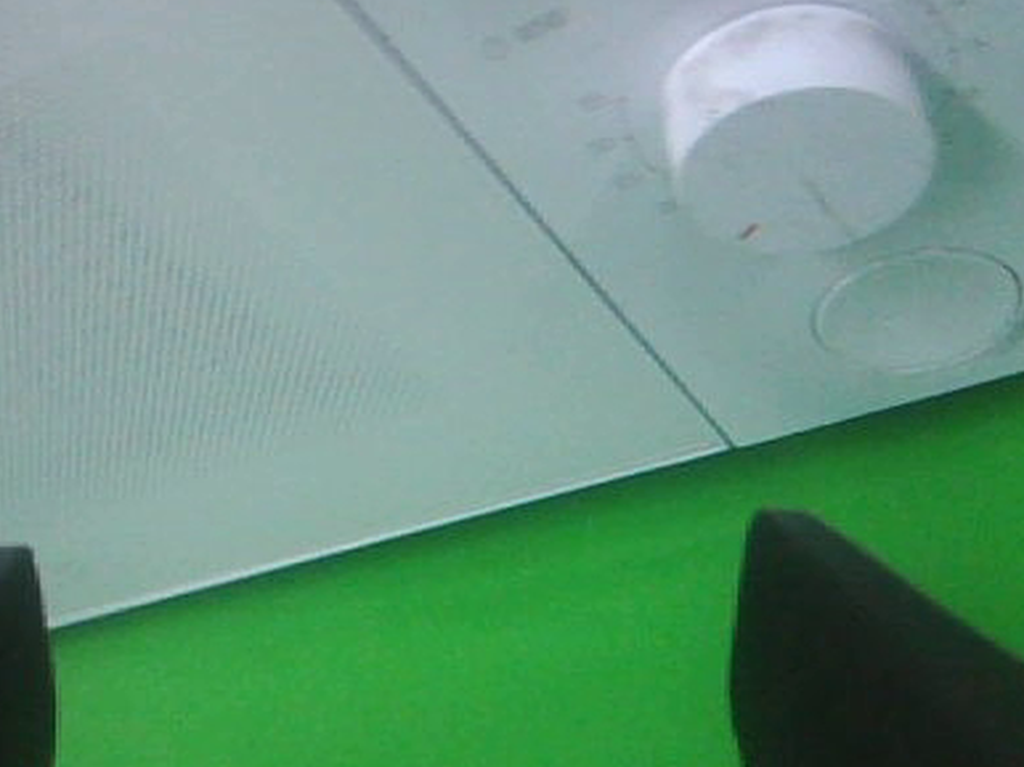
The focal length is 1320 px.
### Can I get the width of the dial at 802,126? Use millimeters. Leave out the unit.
36

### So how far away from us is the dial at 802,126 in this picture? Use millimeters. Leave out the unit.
188

